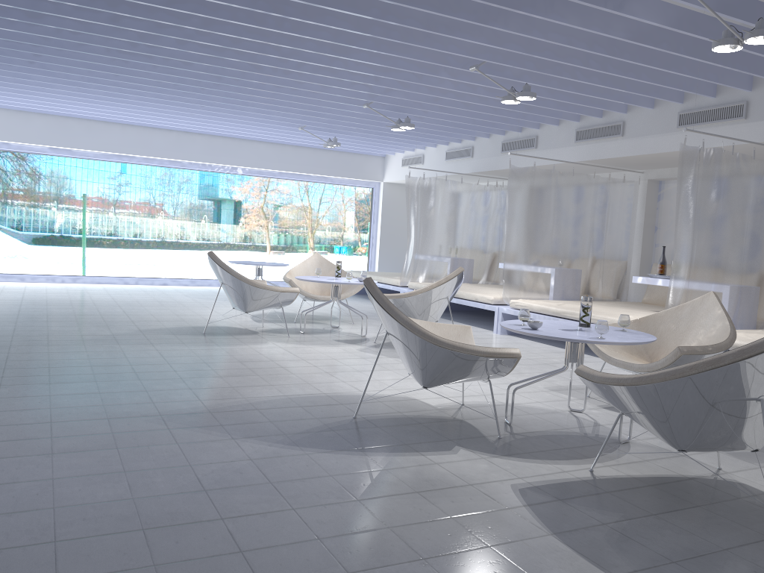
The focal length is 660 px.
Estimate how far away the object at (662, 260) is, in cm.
659.5
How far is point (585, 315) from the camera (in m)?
3.583
